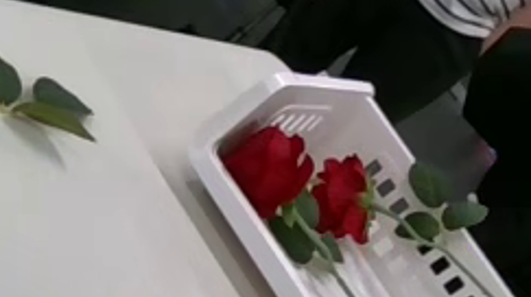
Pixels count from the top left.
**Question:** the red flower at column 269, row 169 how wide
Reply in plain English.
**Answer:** To fit around the red flower at column 269, row 169, the fingers should spread 2.6 inches.

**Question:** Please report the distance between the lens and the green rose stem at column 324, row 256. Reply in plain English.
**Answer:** The depth of the green rose stem at column 324, row 256 is 30.2 inches.

